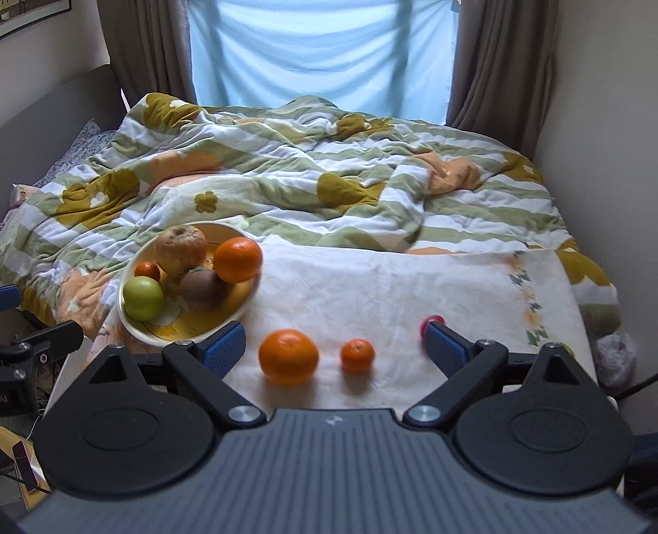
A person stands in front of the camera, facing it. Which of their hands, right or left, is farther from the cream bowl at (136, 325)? left
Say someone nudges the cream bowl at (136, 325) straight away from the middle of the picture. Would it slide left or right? left
